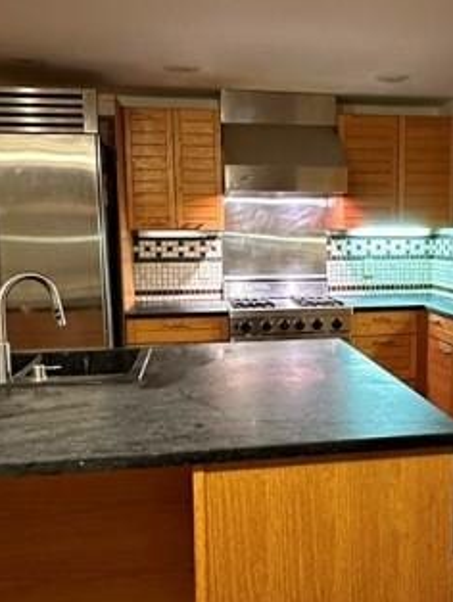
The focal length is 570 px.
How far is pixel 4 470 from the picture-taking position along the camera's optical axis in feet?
4.29

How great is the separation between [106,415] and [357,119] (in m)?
3.38

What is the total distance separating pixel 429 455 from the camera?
1.36 meters

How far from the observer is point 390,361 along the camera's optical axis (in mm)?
4101

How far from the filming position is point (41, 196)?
3.76 metres

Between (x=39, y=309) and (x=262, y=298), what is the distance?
158 cm

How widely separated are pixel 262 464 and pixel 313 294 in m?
3.26

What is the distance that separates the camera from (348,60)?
11.4ft

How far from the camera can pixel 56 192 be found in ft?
12.3

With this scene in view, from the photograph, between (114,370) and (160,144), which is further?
(160,144)

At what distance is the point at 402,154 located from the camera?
4222 mm

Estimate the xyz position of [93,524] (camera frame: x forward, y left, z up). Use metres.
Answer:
(1.94, 0.41, -0.73)

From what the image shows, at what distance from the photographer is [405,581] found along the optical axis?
54.5 inches

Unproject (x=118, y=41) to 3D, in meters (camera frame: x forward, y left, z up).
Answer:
(3.23, 0.56, 1.42)

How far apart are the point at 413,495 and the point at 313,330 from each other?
2598mm

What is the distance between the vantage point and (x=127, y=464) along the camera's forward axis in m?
1.29

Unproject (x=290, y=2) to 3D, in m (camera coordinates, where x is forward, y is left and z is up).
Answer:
(2.59, -0.31, 1.36)

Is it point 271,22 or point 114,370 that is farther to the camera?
point 271,22

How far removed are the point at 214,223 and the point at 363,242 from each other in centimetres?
129

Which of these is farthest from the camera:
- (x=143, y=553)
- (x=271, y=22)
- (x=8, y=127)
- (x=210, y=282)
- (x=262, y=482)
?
(x=210, y=282)

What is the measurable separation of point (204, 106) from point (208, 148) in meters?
0.37

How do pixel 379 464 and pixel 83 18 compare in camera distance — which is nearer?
pixel 379 464

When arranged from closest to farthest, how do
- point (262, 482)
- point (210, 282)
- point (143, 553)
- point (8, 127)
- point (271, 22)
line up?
point (262, 482)
point (143, 553)
point (271, 22)
point (8, 127)
point (210, 282)
